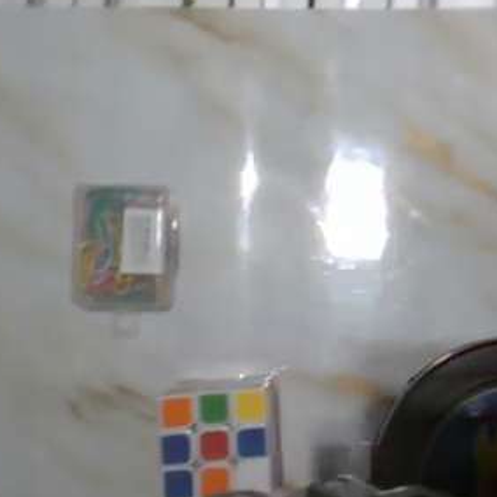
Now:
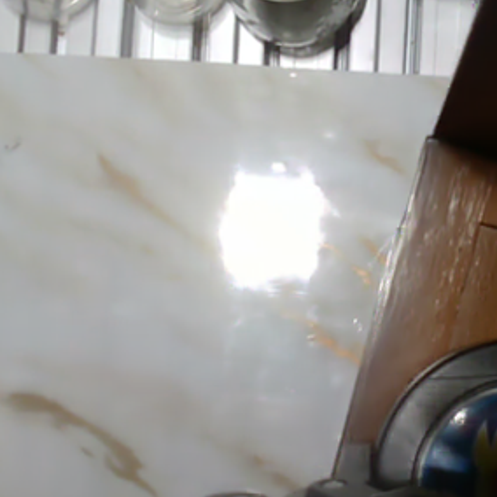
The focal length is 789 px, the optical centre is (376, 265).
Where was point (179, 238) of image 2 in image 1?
[493, 203]
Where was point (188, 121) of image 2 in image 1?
[496, 74]
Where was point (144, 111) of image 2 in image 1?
[448, 65]
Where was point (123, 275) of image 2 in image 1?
[436, 246]
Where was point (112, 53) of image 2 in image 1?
[411, 4]
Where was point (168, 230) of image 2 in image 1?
[482, 194]
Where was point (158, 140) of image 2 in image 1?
[465, 97]
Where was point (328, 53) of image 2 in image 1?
out of view
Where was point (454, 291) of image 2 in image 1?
out of view
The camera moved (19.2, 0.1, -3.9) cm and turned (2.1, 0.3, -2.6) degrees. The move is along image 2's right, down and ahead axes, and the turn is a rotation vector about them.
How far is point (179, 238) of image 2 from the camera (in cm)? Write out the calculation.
Match in image 1: (493, 203)
Lens distortion: small
Corrected for the turn = (493, 203) rotated by (-2.1, -0.3, 2.6) degrees = (491, 237)
Disparity in x = 491 - 179 = 312 px
Pixels from centre = 491 - 376 = 115 px
Depth = (focal length · move right - pixels from centre · move ahead) / disparity = (789 · 19.2 - 115 · (-3.9)) / 312 = (15148.8 - (-448.5)) / 312 = 15597.3 / 312 = 50.0 cm
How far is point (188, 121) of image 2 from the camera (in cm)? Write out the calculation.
Match in image 1: (496, 74)
Lens distortion: small
Corrected for the turn = (496, 74) rotated by (-2.1, -0.3, 2.6) degrees = (499, 110)
Disparity in x = 499 - 188 = 311 px
Pixels from centre = 499 - 376 = 123 px
Depth = (focal length · move right - pixels from centre · move ahead) / disparity = (789 · 19.2 - 123 · (-3.9)) / 311 = (15148.8 - (-479.7)) / 311 = 15628.5 / 311 = 50.3 cm
